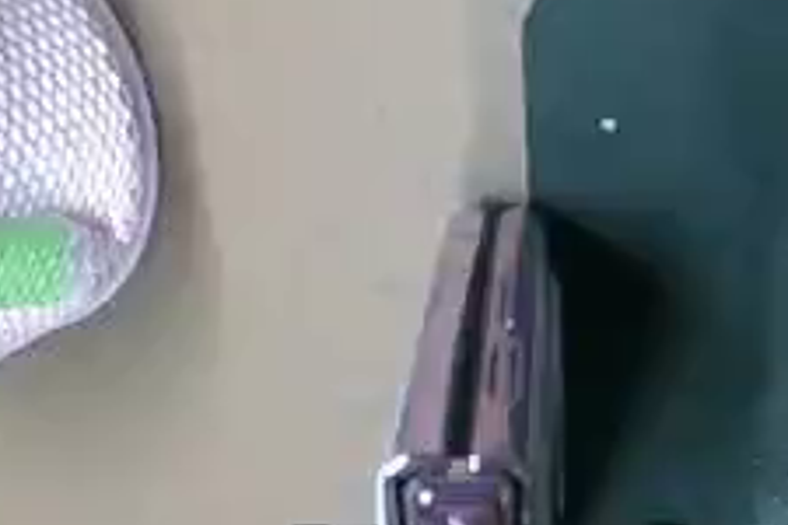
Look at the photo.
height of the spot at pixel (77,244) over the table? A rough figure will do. Measured up from the table, the spot at pixel (77,244) is at 15 mm.
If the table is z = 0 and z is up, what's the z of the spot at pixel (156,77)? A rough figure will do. Measured up from the table, the spot at pixel (156,77) is at 0 mm.
